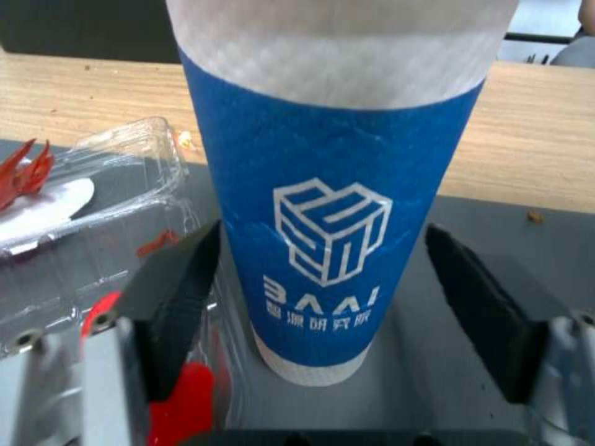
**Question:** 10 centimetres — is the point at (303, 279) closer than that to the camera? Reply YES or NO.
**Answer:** YES

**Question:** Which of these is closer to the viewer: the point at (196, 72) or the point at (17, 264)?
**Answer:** the point at (196, 72)

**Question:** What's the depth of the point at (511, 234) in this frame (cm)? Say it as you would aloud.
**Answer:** eighteen centimetres

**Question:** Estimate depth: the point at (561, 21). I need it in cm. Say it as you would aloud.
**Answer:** one hundred ninety-one centimetres

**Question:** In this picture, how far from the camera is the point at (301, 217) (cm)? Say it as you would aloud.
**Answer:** seven centimetres

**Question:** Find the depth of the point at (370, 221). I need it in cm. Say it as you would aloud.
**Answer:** seven centimetres

